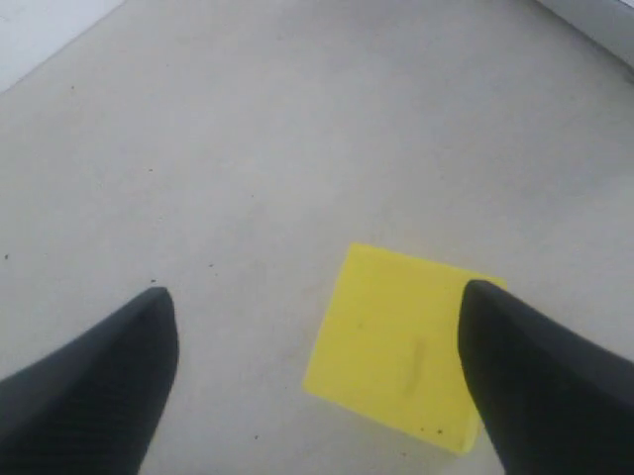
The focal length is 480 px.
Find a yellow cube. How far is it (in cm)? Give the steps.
Location: (386, 360)
Edges: (386, 424), (433, 262)
Size in the image = sqrt((433 - 386)^2 + (424 - 262)^2) = 169 px
True size: about 6.0 cm
Depth = focal length * true size / size in the image = 480 * 6.0 / 169 = 17.0 cm
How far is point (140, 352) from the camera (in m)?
0.10
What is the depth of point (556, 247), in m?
0.23
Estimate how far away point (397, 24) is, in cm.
31.4
